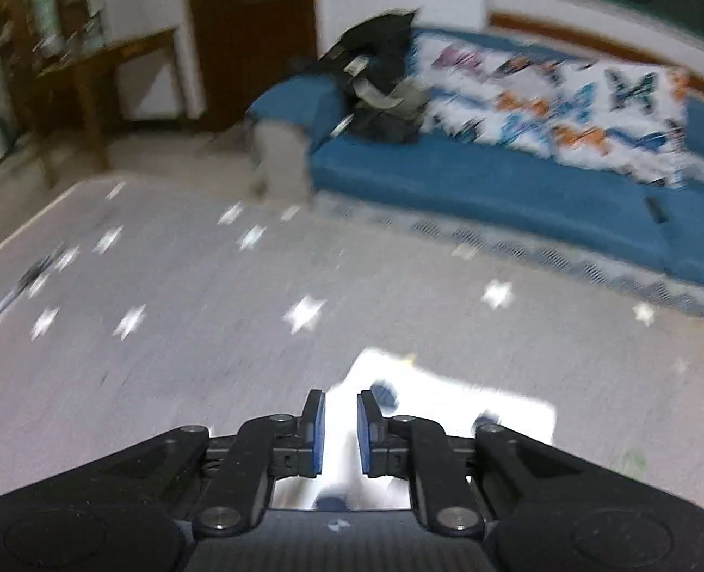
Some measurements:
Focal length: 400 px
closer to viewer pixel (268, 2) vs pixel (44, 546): pixel (44, 546)
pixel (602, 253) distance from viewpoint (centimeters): 95
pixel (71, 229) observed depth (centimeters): 38
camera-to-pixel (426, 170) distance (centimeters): 113
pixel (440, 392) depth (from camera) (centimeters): 23
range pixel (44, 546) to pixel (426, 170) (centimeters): 119
